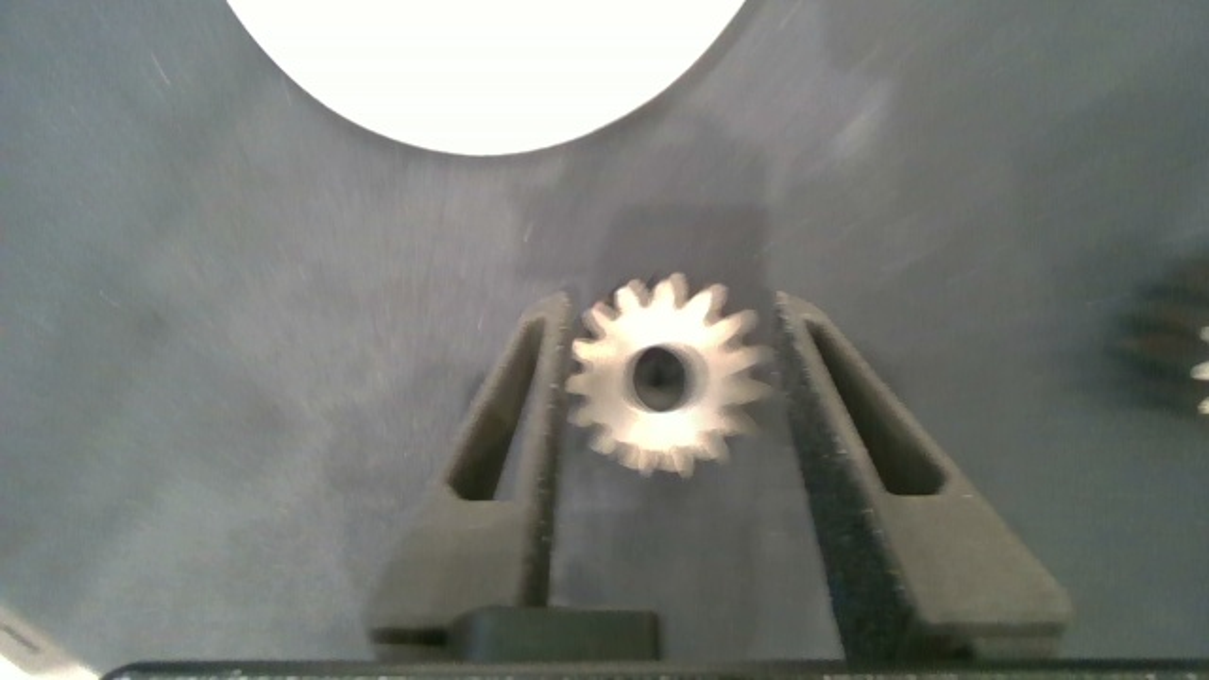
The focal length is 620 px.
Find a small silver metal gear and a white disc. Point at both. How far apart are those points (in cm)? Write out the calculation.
Small silver metal gear: at (665, 386), depth ≈ 15.5 cm
White disc: at (473, 76), depth ≈ 14.1 cm
Difference in the image plane ≈ 8.6 cm
Depth difference = 15.5 - 14.1 = 1.4 cm
Distance = √(difference in the image plane² + depth difference²) = √(8.6² + 1.4²) = 8.7 cm
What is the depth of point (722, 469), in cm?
16.0
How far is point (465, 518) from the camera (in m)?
0.074
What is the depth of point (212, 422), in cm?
17.2
